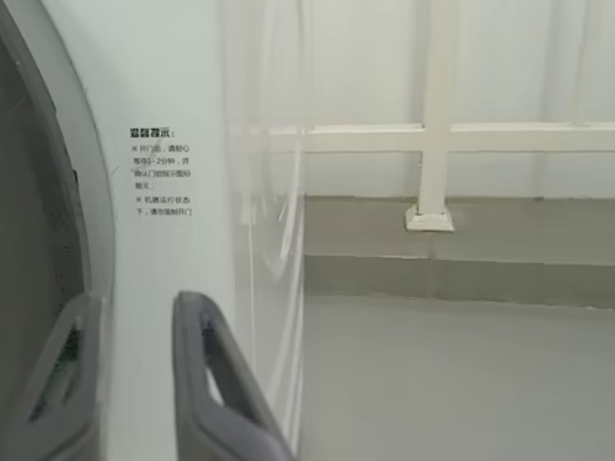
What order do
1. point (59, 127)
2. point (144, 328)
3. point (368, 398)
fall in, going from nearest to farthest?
point (59, 127), point (144, 328), point (368, 398)

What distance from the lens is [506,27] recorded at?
134.7cm

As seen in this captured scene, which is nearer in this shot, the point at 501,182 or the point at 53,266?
the point at 53,266

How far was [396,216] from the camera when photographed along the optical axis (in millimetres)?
1432

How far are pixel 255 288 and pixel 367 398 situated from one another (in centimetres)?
62.7

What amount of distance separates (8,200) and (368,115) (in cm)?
112.4

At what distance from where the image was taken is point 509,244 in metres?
1.335

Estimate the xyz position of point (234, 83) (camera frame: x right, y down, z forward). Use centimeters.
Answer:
(-3.7, -7.2, 35.8)

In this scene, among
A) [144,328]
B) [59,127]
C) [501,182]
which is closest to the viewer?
[59,127]

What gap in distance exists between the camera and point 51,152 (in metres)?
0.313

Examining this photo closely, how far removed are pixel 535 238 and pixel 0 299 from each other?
1.137 meters

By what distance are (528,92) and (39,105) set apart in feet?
3.902

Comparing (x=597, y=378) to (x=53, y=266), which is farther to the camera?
(x=597, y=378)

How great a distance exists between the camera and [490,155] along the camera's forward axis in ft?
4.818

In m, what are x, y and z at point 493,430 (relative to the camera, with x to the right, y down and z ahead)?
(0.222, 0.252, 0.981)

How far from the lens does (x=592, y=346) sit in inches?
46.36

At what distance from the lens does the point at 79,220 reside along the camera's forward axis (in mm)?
330

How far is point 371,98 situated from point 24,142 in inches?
44.47

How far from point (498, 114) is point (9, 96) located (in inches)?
47.21

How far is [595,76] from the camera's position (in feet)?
4.465

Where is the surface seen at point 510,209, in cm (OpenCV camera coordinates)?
(35.6, -3.8, 146.6)

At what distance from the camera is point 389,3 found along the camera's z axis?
1331 millimetres

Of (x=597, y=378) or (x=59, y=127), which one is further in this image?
(x=597, y=378)
